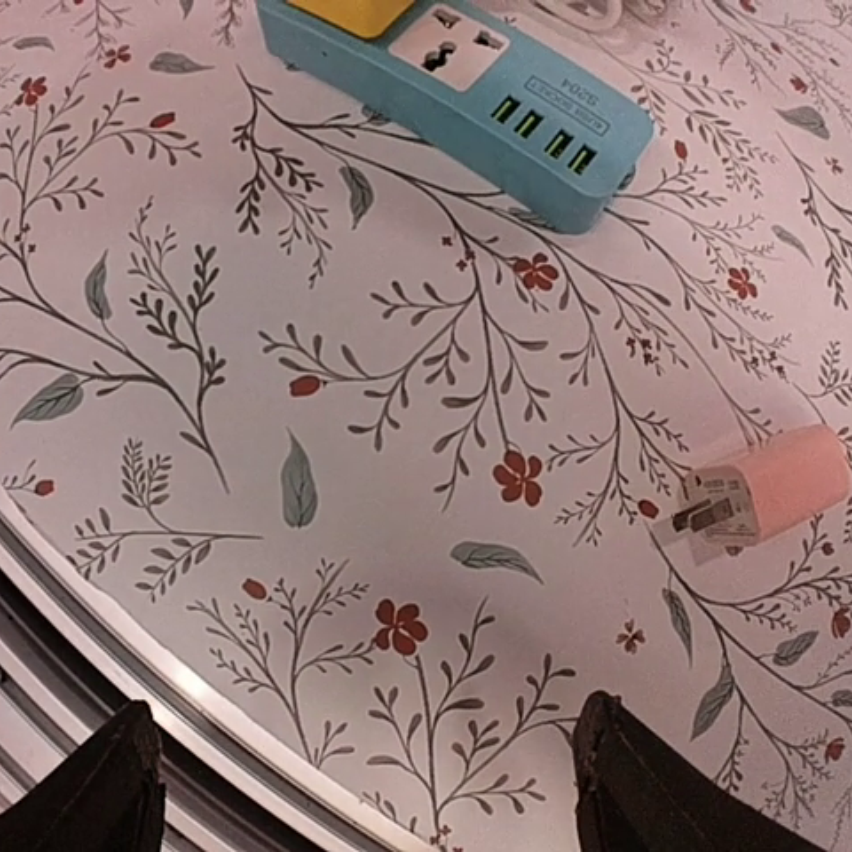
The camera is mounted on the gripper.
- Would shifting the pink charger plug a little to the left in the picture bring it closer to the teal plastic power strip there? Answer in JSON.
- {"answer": "yes"}
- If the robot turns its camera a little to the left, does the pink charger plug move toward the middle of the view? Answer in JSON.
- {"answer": "no"}
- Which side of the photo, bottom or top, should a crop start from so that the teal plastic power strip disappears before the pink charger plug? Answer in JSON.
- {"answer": "top"}
